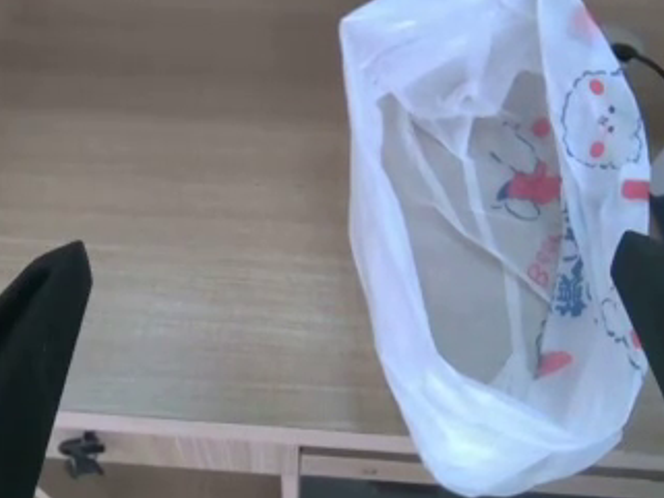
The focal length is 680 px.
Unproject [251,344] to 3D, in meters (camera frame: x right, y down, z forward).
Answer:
(-0.055, 0.063, 0.448)

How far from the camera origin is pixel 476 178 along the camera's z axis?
544mm

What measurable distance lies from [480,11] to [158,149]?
261 mm

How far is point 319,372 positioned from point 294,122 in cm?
22.6

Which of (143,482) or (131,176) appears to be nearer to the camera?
(131,176)

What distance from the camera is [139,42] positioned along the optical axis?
62.1 cm

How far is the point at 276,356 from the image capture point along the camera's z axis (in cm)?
44.4

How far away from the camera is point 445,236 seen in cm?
50.8

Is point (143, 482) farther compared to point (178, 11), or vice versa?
point (143, 482)

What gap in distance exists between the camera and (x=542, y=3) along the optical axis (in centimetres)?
49.5

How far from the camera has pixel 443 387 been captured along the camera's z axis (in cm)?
34.2

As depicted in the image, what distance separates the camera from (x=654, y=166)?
1.747 feet

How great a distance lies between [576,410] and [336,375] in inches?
5.61

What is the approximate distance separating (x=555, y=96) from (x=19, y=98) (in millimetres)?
421

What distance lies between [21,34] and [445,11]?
0.38m

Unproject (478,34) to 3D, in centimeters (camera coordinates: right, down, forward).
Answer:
(10.4, -15.5, 52.6)

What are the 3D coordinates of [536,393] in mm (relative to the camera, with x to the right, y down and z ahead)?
(122, 89, 428)

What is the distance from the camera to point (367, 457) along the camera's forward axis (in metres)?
0.51

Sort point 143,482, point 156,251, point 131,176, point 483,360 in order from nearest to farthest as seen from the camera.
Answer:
point 483,360
point 156,251
point 131,176
point 143,482

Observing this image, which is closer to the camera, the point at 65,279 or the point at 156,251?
the point at 65,279

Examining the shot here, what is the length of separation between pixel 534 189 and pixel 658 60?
21.1 centimetres

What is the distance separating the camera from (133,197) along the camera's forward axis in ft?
1.69

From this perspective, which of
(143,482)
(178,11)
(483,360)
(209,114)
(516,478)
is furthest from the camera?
(143,482)
